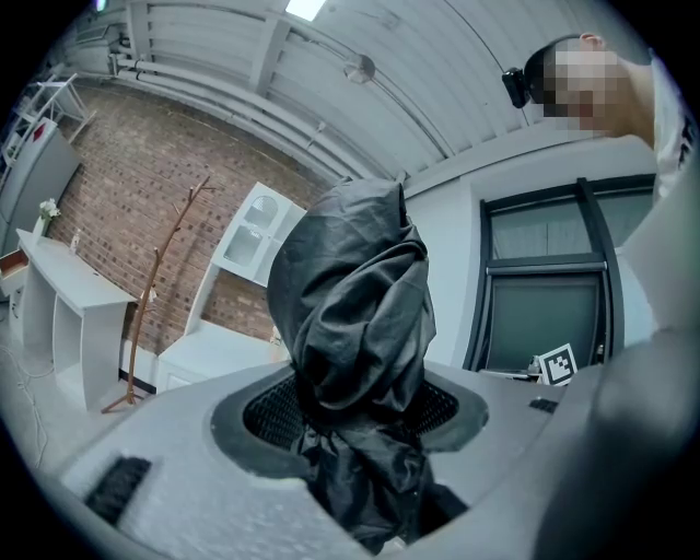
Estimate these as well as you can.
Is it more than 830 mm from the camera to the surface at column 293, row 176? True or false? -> true
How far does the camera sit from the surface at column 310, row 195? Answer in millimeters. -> The surface at column 310, row 195 is at a depth of 1570 mm.
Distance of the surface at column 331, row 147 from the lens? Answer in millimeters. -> The camera sees the surface at column 331, row 147 at a depth of 1195 mm.
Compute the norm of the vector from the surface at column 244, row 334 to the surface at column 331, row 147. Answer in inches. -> The Euclidean distance from the surface at column 244, row 334 to the surface at column 331, row 147 measures 69.0 in.
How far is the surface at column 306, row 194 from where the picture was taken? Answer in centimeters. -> The surface at column 306, row 194 lies at roughly 155.1 cm from the camera.
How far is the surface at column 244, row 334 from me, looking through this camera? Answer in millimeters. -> The surface at column 244, row 334 sits 1211 mm from the camera.
